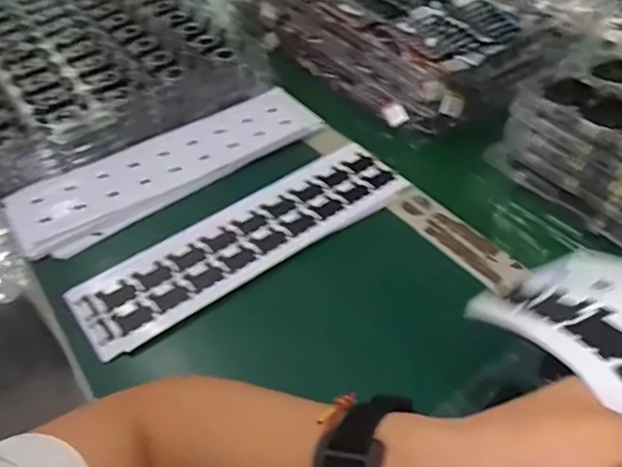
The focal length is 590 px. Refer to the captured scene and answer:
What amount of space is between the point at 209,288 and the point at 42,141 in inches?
10.57

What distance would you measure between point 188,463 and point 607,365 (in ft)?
0.752

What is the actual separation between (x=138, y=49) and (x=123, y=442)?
0.560 meters

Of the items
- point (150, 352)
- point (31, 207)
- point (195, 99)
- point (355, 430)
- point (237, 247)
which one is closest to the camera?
point (355, 430)

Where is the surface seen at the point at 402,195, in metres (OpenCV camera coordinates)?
(0.090, -0.037, 0.569)

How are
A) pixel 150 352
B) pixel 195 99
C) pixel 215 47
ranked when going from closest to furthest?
pixel 150 352 → pixel 195 99 → pixel 215 47

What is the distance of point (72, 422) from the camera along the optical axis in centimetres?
33.7

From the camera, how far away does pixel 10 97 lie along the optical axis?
680mm

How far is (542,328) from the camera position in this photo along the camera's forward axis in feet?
0.954

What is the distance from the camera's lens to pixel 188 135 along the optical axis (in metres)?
0.665

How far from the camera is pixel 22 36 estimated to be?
84.9cm

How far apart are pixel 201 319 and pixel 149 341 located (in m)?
0.044

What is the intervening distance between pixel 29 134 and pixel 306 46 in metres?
0.361

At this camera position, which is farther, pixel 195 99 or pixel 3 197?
pixel 195 99

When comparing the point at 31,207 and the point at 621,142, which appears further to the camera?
the point at 31,207

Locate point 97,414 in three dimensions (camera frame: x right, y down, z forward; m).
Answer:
(-0.121, 0.103, 0.343)

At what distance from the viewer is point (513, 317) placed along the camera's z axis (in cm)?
30.7

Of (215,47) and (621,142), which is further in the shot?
(215,47)

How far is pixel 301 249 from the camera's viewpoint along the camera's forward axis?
1.755 ft

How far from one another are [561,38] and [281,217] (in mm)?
406

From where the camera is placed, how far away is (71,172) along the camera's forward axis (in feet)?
2.070

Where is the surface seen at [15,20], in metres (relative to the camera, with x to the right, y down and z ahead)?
(-0.426, -0.307, 0.877)

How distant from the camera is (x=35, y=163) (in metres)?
0.621
